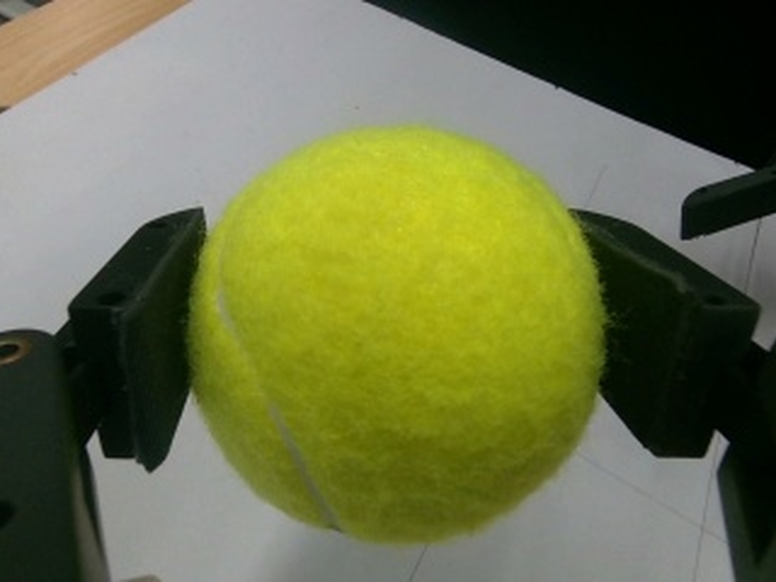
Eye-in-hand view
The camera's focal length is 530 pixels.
**Question:** The yellow-green tennis ball at x=396, y=321 width, in inches? Tell me briefly.
**Answer:** Measured across, the yellow-green tennis ball at x=396, y=321 comes to 2.7 inches.

